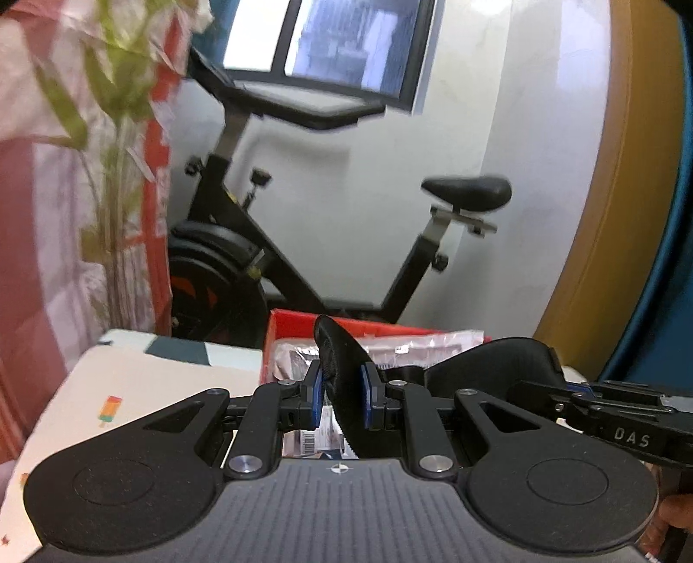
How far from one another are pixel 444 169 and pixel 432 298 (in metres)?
0.497

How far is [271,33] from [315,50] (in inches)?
7.19

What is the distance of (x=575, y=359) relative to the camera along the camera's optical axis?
65.0cm

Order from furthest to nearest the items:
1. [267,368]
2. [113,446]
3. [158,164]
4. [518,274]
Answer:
[518,274] → [158,164] → [267,368] → [113,446]

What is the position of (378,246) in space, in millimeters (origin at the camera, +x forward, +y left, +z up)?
(1121, -127, 157)

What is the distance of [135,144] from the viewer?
41.4 cm

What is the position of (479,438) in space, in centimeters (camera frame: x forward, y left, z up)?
(6.8, -3.3, -3.5)

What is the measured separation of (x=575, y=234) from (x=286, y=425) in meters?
0.737

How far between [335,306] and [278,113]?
538 millimetres

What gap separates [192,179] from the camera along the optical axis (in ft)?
3.084

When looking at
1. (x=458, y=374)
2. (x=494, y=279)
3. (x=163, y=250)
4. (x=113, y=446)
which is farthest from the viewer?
(x=494, y=279)

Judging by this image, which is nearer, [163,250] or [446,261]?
[163,250]

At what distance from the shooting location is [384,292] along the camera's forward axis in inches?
46.93

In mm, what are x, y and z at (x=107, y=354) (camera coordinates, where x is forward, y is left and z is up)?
(384, 351, -93)

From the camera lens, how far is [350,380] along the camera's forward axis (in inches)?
5.21

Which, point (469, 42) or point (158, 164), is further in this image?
point (469, 42)

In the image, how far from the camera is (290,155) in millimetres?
966

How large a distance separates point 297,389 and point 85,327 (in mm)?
447

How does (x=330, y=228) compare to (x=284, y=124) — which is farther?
(x=330, y=228)

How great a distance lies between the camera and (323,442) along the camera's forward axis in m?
0.319

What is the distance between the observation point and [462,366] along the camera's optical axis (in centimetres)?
21.0

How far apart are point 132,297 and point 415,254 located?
68.1cm

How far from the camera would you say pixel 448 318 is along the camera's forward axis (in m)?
1.154
